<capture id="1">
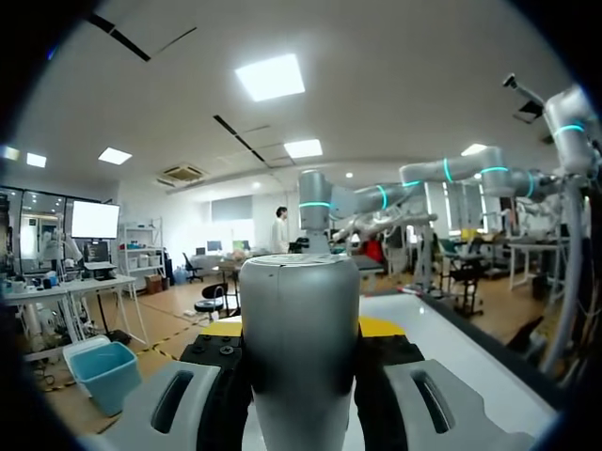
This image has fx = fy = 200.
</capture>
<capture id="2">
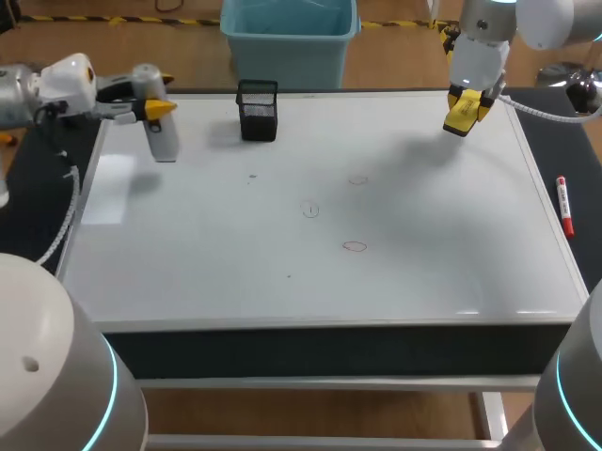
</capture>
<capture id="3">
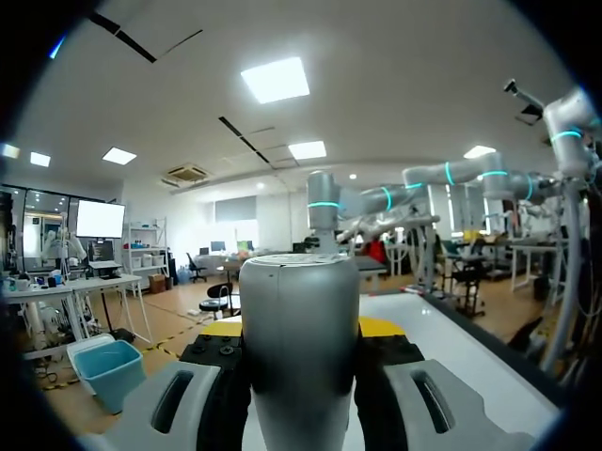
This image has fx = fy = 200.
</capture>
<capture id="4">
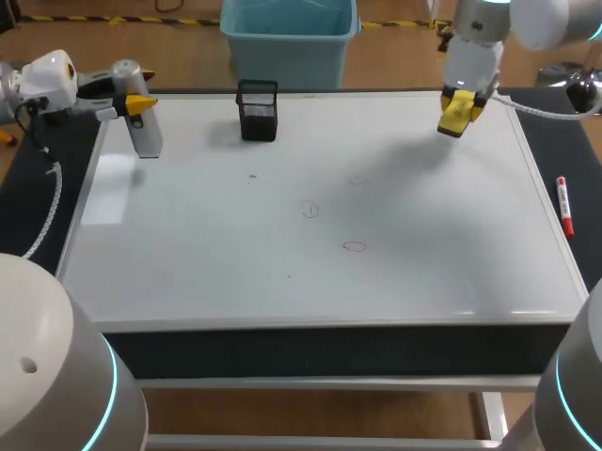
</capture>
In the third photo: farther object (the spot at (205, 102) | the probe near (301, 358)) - The spot at (205, 102)
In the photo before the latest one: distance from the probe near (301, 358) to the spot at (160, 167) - 4.37 metres
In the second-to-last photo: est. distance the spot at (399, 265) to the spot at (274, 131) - 3.98 metres
